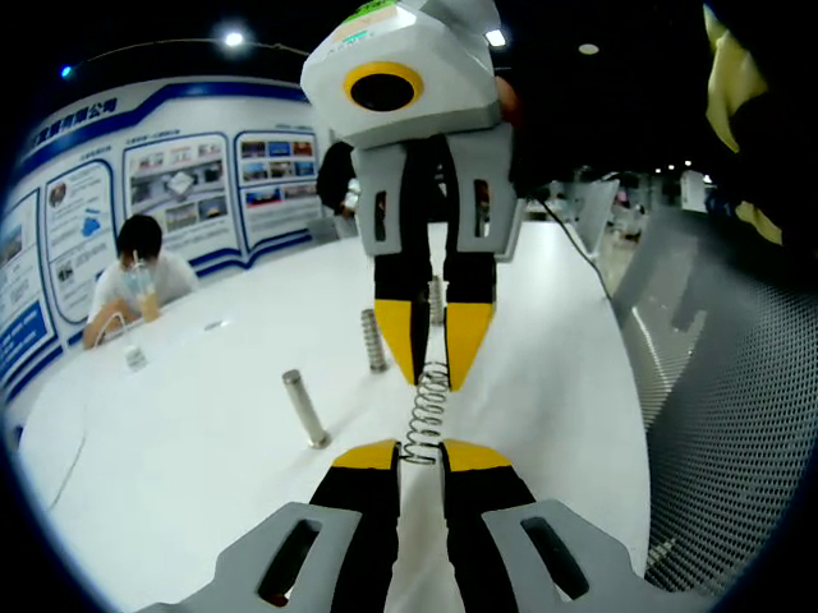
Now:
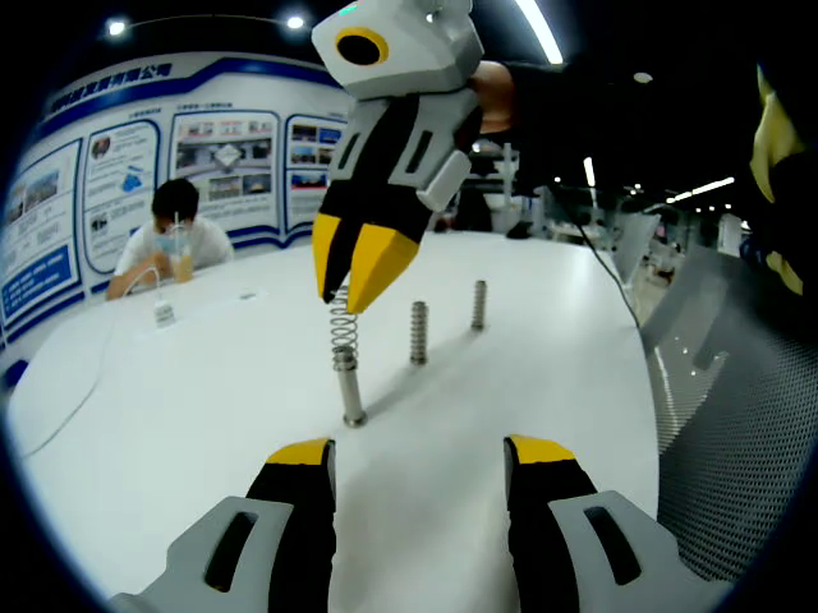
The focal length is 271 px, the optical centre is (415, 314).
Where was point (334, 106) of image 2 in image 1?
[279, 117]
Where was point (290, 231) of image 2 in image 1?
[252, 250]
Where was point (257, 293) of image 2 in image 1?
[223, 321]
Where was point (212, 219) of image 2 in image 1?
[173, 250]
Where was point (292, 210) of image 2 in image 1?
[250, 228]
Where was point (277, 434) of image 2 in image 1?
[249, 466]
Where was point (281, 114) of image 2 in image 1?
[229, 133]
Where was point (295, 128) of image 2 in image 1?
[244, 145]
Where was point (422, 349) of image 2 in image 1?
[380, 356]
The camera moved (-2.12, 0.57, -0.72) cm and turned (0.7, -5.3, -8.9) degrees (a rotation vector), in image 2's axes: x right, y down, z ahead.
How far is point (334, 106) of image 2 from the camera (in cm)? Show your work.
In image 1: (279, 117)
Lens distortion: too large to triangulate
Depth ≈ 193.1 cm
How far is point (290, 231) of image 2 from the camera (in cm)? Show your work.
In image 1: (252, 250)
Lens distortion: too large to triangulate
Depth ≈ 208.3 cm
